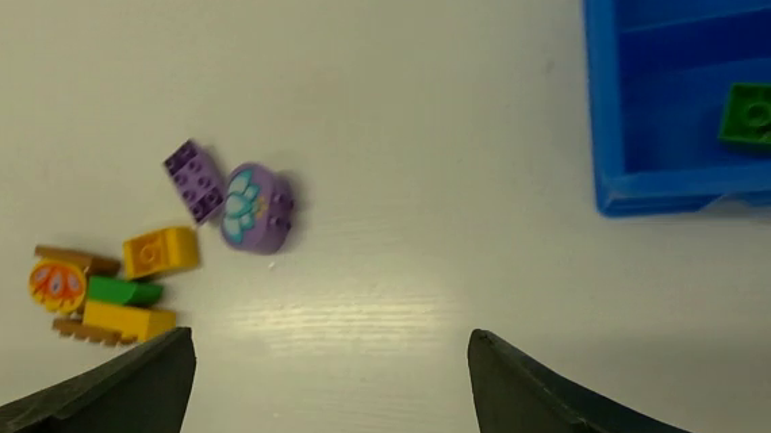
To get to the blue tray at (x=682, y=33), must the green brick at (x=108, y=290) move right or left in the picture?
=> Right
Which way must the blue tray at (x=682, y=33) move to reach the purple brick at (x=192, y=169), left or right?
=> Left
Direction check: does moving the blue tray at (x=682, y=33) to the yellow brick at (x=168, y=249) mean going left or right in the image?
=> Left
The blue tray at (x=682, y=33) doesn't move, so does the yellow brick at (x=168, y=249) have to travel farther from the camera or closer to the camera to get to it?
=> Closer
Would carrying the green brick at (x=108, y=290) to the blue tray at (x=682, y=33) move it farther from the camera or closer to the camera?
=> Closer
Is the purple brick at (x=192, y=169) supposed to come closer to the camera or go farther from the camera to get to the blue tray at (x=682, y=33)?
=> Closer
